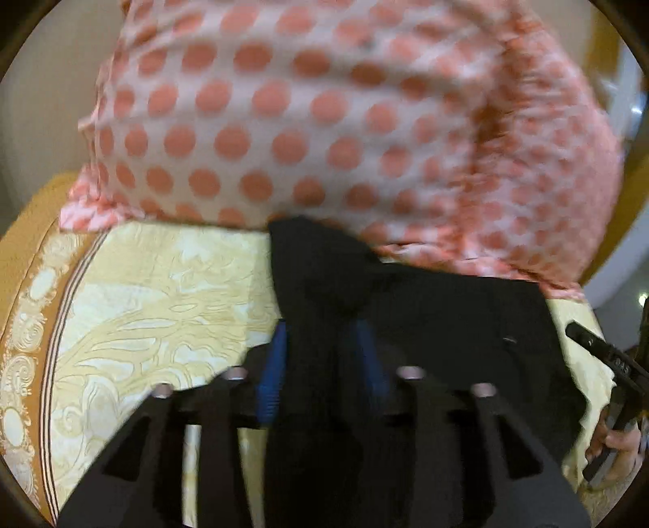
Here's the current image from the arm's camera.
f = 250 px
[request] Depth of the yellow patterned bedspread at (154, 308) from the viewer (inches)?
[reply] 6 inches
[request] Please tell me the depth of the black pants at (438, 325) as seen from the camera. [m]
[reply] 0.17 metres
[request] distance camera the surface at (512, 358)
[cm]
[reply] 16 centimetres
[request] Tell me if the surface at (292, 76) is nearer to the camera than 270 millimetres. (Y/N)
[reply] Y
